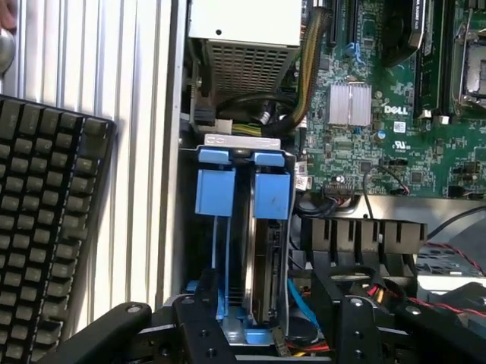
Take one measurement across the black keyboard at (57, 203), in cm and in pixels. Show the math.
Real span ~ 23.7 cm
Edge pixels: (57, 109), (57, 342)
Apparent span = 342 - 109 = 233 px
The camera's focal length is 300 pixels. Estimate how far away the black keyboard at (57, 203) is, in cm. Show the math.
Depth = focal length * real span / apparent span = 300 * 23.7 / 233 = 30.5 cm
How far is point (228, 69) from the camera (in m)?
0.205
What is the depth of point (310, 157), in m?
0.318
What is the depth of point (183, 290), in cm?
21.2
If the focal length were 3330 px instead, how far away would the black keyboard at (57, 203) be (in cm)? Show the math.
Depth = focal length * real span / apparent span = 3330 * 23.7 / 233 = 338.7 cm
